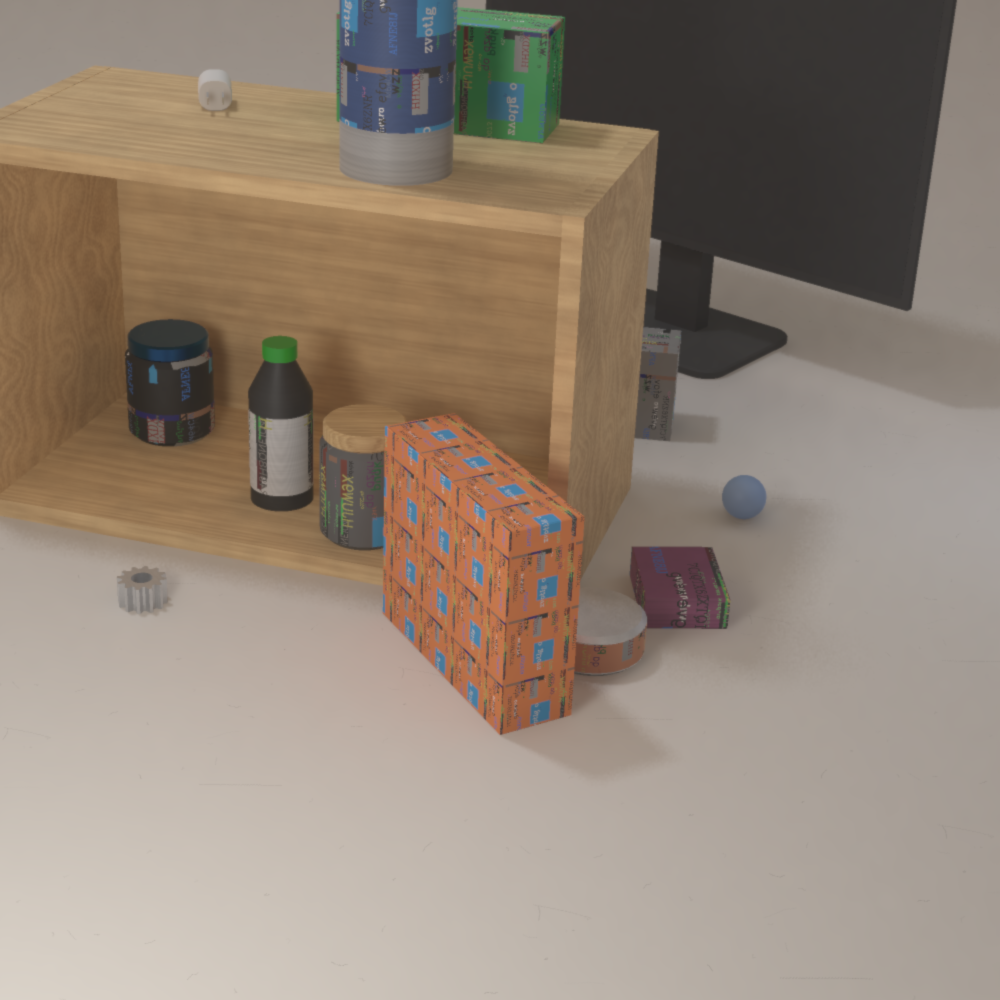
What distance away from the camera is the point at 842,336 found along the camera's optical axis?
82.24 inches

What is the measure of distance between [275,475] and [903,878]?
0.654 metres

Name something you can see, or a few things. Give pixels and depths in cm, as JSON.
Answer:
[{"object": "monitor", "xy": [766, 143], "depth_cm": 190.5}, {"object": "ball", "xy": [744, 497], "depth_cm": 164.8}]

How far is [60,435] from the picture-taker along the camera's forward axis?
5.621ft

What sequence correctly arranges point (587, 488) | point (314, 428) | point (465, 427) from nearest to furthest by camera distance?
point (465, 427) < point (587, 488) < point (314, 428)

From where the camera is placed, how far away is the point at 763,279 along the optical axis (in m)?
2.249

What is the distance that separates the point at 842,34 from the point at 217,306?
662mm

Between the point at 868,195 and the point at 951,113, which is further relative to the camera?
the point at 951,113

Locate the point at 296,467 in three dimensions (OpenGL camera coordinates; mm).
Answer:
(-175, 28, -1600)

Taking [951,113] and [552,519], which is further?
[951,113]

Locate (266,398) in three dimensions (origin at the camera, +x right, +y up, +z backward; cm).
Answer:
(-19.7, 8.6, -157.0)

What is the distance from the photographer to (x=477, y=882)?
1.195 meters

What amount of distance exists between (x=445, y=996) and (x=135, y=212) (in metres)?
0.915

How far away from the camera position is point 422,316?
170.7 cm

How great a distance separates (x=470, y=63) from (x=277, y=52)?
5.803 ft

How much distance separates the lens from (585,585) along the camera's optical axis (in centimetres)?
155.1

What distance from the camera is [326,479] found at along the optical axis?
1.537 meters

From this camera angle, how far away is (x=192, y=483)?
5.435ft
